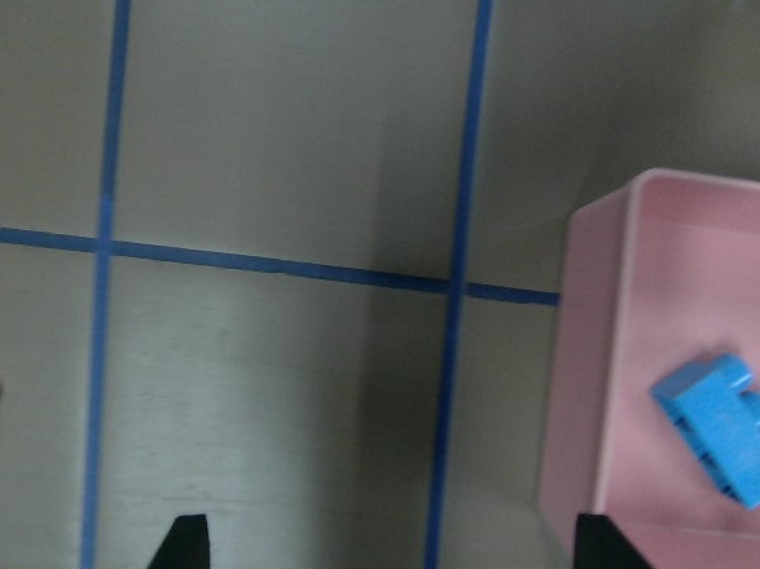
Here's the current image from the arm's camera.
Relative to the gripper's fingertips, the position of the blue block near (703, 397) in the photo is higher.
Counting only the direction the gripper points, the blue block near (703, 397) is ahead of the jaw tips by 23.3 cm.
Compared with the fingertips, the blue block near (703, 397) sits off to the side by 21.8 cm to the right.
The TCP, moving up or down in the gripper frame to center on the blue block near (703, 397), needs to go 2.7 cm down.
